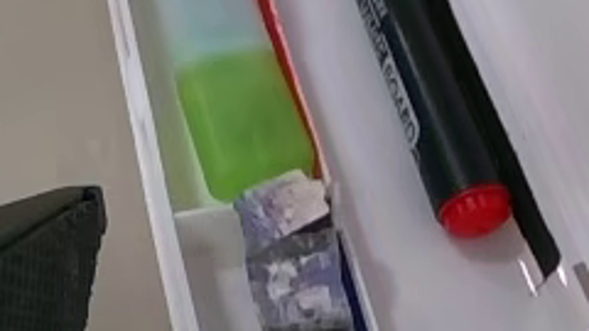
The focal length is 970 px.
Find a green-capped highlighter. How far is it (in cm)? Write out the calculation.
Location: (241, 116)
Edges: (162, 38), (256, 7)
Size in the image = √((256 − 162)² + (38 − 7)²) = 99 px
Actual size ≈ 2.6 cm
Distance = focal length × actual size / size in the image = 970 × 2.6 / 99 = 25.5 cm
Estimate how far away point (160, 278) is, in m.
0.231
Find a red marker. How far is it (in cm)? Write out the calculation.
Location: (465, 190)
Edges: (378, 63), (435, 39)
Size in the image = √((435 − 378)² + (63 − 39)²) = 62 px
Actual size ≈ 1.6 cm
Distance = focal length × actual size / size in the image = 970 × 1.6 / 62 = 25.0 cm
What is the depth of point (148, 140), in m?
0.237
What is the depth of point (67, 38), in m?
0.266
